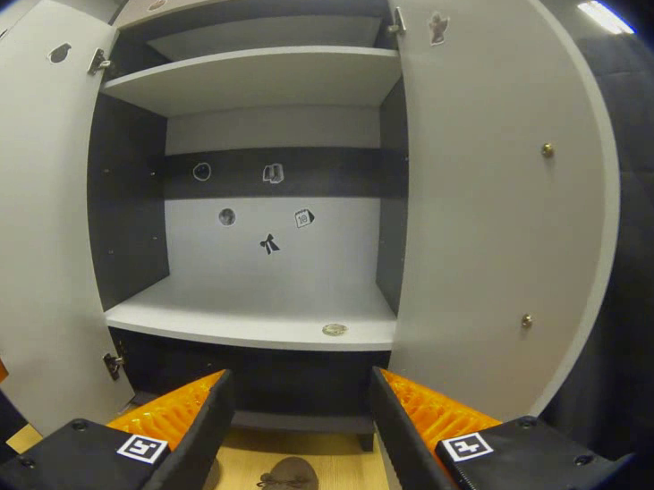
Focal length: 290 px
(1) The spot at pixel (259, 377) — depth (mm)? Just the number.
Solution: 508
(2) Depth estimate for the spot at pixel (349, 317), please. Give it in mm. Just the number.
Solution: 443
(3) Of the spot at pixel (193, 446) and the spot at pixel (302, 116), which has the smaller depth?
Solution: spot at pixel (193, 446)
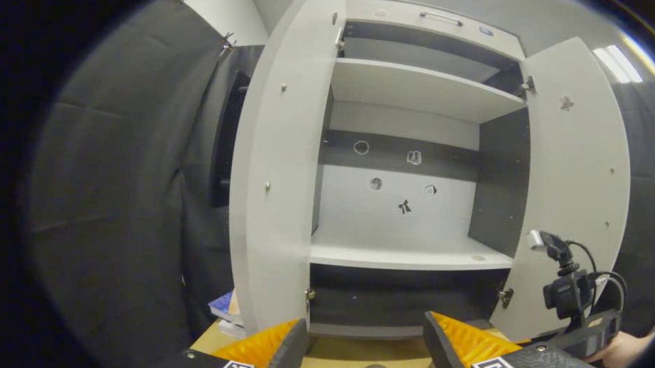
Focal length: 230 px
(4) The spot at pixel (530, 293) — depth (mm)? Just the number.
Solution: 263
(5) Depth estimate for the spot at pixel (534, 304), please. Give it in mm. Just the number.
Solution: 239
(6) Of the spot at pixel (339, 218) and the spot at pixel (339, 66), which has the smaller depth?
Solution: spot at pixel (339, 66)
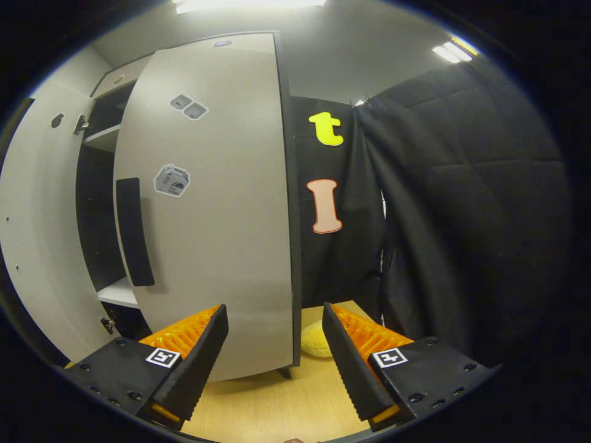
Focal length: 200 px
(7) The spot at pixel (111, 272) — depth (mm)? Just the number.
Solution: 358
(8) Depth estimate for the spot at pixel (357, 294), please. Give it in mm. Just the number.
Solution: 1056
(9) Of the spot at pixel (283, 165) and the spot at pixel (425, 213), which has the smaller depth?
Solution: spot at pixel (283, 165)
